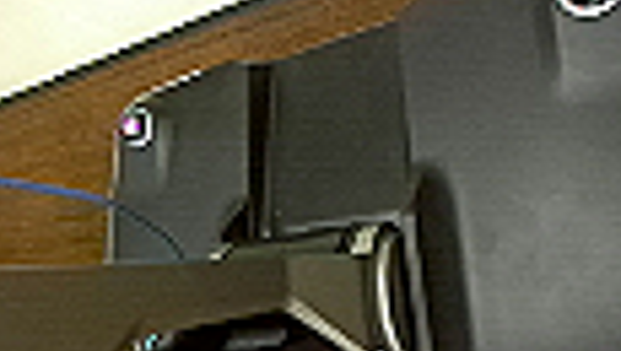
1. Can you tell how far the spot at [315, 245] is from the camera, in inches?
15.3 inches from the camera.
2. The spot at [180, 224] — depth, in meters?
I'd estimate 0.584 meters.
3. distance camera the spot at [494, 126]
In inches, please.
The spot at [494, 126] sits about 16.5 inches away.
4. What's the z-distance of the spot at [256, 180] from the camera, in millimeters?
556 millimeters or so.
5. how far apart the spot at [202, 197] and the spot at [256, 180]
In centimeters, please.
Around 7.0 centimeters, point to point.
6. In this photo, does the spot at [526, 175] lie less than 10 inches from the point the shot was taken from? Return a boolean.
false
